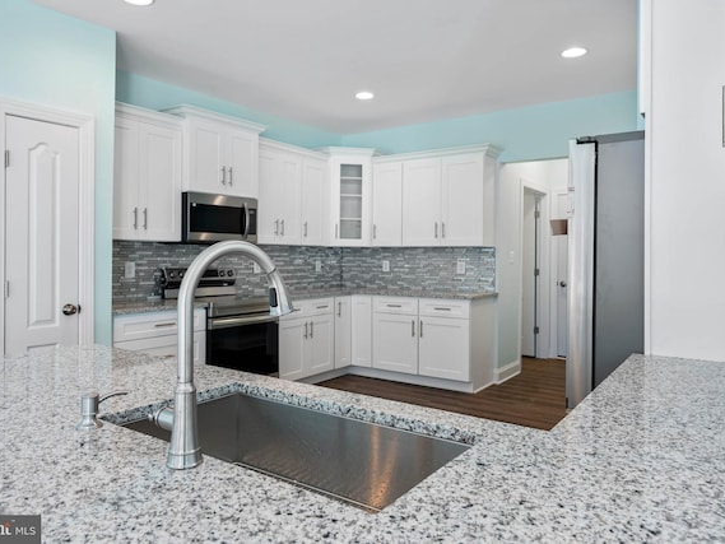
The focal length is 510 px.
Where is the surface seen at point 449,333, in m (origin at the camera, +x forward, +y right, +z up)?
(4.72, 0.80, -0.56)

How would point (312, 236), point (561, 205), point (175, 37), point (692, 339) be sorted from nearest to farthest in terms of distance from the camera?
point (692, 339) < point (175, 37) < point (312, 236) < point (561, 205)

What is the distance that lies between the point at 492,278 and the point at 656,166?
11.2 ft

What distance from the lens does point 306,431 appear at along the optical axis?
1.28 m

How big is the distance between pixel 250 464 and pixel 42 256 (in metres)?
2.28

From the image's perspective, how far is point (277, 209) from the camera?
486 centimetres

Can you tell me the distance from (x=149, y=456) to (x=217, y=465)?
0.41ft

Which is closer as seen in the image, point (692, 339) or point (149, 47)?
point (692, 339)

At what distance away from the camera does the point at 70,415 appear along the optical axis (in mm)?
1059

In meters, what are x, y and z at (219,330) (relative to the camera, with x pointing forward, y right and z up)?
(3.82, -1.07, -0.44)

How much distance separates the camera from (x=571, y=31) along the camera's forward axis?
320cm

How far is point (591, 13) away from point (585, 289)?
170 centimetres

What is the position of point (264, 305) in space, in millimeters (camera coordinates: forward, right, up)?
(4259, -816, -276)

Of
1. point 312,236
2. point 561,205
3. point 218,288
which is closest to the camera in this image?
point 218,288

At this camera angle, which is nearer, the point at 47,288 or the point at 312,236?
the point at 47,288

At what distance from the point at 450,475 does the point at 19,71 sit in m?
3.19

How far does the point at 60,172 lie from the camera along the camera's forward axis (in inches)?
119

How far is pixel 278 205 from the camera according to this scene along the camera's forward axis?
4.87 metres

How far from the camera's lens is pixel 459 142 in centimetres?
527

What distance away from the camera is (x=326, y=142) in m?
5.91

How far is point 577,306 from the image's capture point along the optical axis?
2428 millimetres

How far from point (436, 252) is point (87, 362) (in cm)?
417

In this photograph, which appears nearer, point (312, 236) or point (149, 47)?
point (149, 47)
